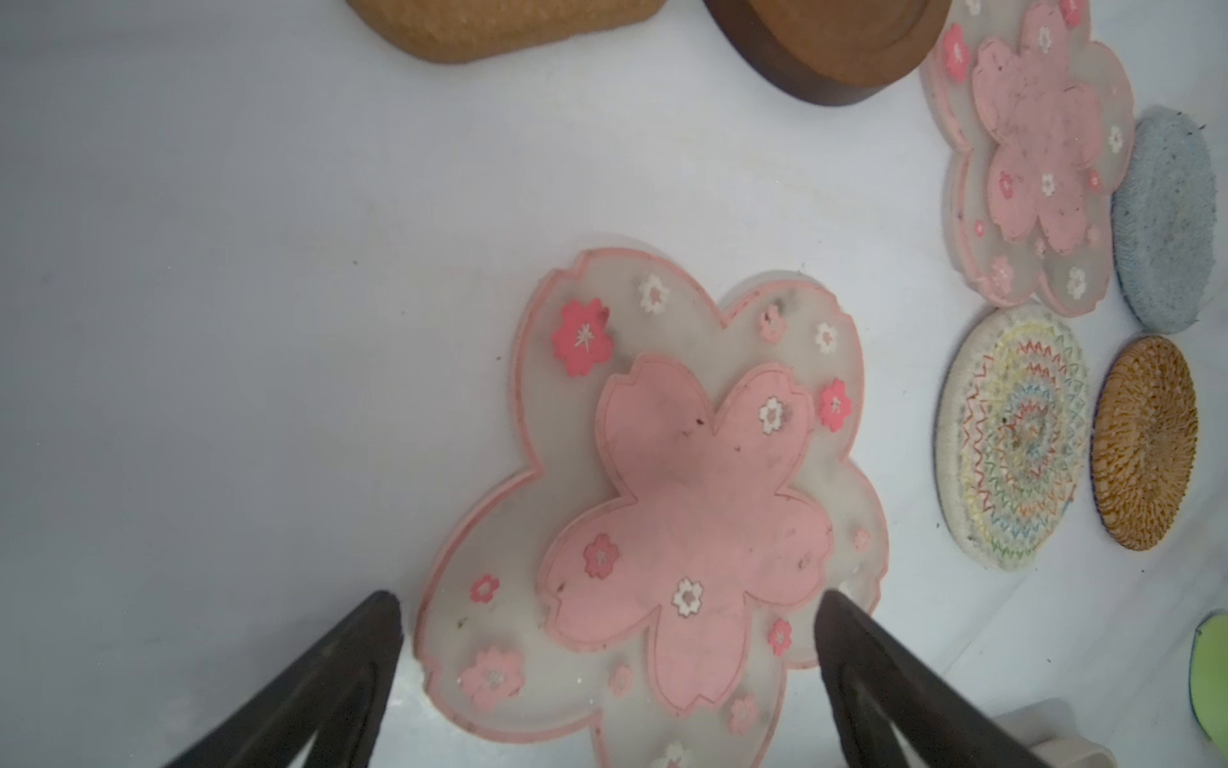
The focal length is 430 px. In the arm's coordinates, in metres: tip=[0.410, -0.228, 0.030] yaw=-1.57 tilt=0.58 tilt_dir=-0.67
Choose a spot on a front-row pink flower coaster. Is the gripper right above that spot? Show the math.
Front-row pink flower coaster: pixel (633, 577)
Where the gripper would land: (573, 579)
Gap right in the picture ≈ 0.018 m
Gap up in the picture ≈ -0.003 m
Picture right, in the arm's axes = (cos(yaw), sin(yaw)) = (cos(-1.57), sin(-1.57)) = (0.001, -1.000)
Picture up, in the arm's axes = (-sin(yaw), cos(yaw)) = (1.000, 0.001)
Move = gap right × picture right + gap up × picture up = 0.018 × (0.001, -1.000) + (-0.003) × (1.000, 0.001) = (-0.003, -0.018) m
Target = tip + move = (0.410, -0.228) + (-0.003, -0.018) = (0.407, -0.246) m
Length of the move = √((-0.003)² + (-0.018)²) = 0.018 m
Lined up (within 0.02 m)? 0.018 < 0.02, so yes
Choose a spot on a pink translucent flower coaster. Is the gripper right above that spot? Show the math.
Pink translucent flower coaster: pixel (1030, 89)
Where the gripper would land: (573, 579)
Gap right in the picture ≈ 0.201 m
Gap up in the picture ≈ 0.161 m
Picture right, in the arm's axes = (cos(yaw), sin(yaw)) = (cos(-1.57), sin(-1.57)) = (0.001, -1.000)
Picture up, in the arm's axes = (-sin(yaw), cos(yaw)) = (1.000, 0.001)
Move = gap right × picture right + gap up × picture up = 0.201 × (0.001, -1.000) + 0.161 × (1.000, 0.001) = (0.161, -0.201) m
Target = tip + move = (0.410, -0.228) + (0.161, -0.201) = (0.571, -0.429) m
Length of the move = √(0.161² + (-0.201)²) = 0.258 m
Lined up (within 0.02 m)? 0.258 ≥ 0.02, so no
